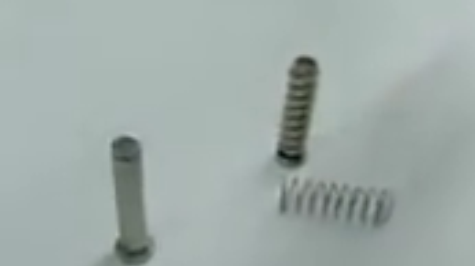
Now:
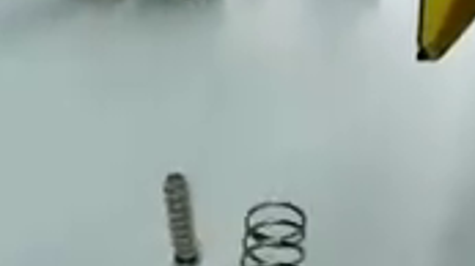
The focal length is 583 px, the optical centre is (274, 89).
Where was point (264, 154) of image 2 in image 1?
[391, 71]
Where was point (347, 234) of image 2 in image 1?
[463, 174]
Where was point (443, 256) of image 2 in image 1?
out of view
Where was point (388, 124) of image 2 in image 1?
out of view
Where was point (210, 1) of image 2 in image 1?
out of view
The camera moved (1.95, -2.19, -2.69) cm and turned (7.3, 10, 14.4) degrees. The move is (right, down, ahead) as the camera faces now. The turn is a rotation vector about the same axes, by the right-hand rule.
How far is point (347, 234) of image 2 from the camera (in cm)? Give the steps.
Same point in image 1: (463, 174)
Lens distortion: too large to triangulate
Depth by eye ≈ 34.0 cm
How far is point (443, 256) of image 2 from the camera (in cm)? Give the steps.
Same point in image 1: out of view, so can't triangulate
Depth by eye ≈ 31.4 cm
